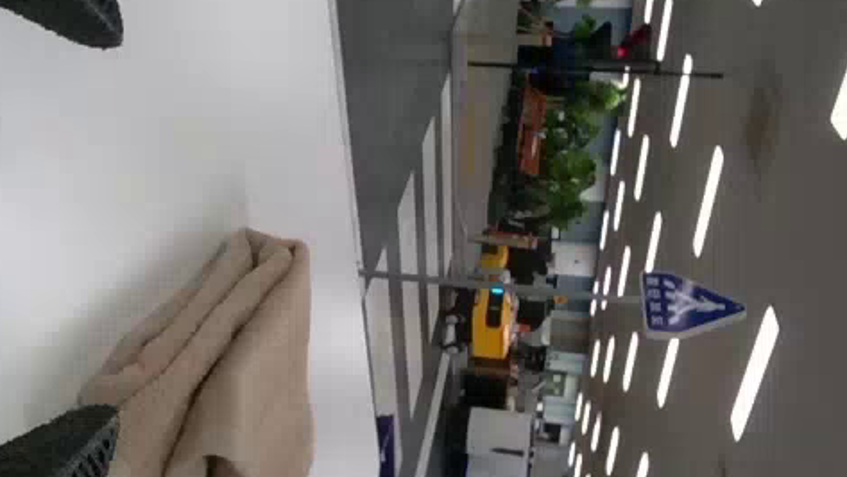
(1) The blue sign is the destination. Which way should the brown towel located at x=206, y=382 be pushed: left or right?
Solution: Right
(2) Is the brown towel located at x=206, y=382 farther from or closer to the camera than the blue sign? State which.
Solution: Closer
